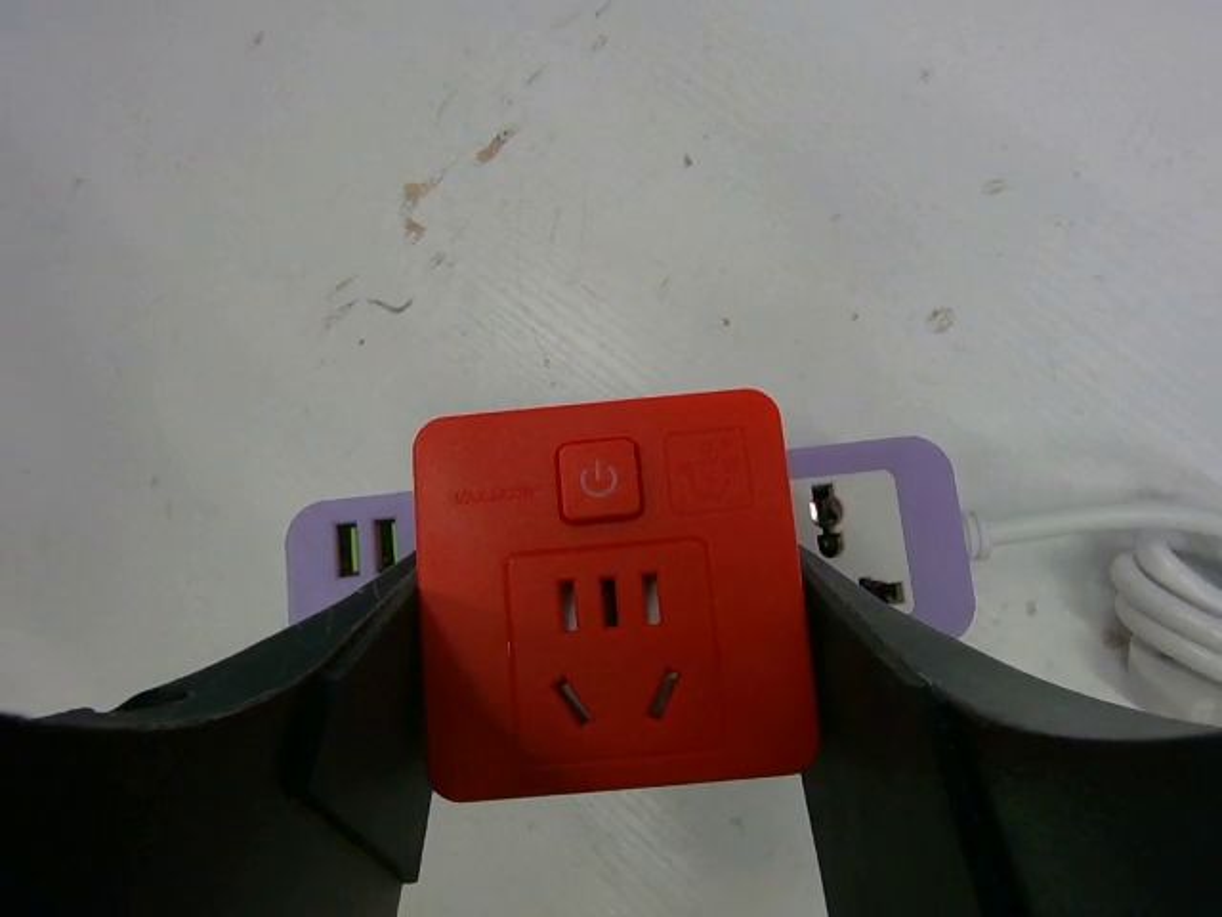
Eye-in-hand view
1. Measure the width of the red cube adapter from the image. (in millimeters)
Approx. 59mm
2. In three-dimensional space, how far apart are the red cube adapter @ (613, 616) and the purple socket strip @ (940, 564) (millimeters)?
Approx. 92mm
3. I want to know how far the purple socket strip @ (940, 564) is from the camera. (in millimeters)
Approx. 171mm
